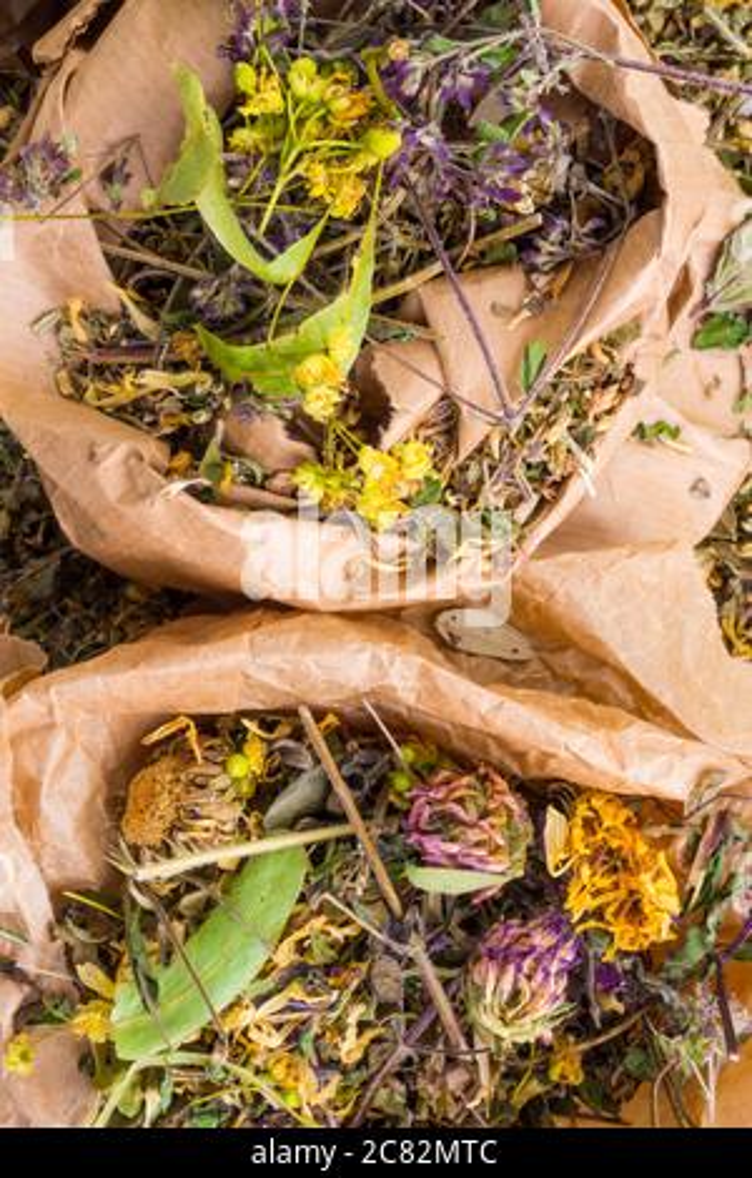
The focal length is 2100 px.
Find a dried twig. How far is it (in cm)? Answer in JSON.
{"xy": [234, 853], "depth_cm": 43.5}
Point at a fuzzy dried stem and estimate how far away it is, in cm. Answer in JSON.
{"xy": [352, 813], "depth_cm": 43.9}
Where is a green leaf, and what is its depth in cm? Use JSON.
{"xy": [214, 191], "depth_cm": 39.6}
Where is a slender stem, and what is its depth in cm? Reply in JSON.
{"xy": [464, 307], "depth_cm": 40.8}
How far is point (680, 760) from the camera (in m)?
0.44
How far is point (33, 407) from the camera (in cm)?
43.3
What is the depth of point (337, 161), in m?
0.41
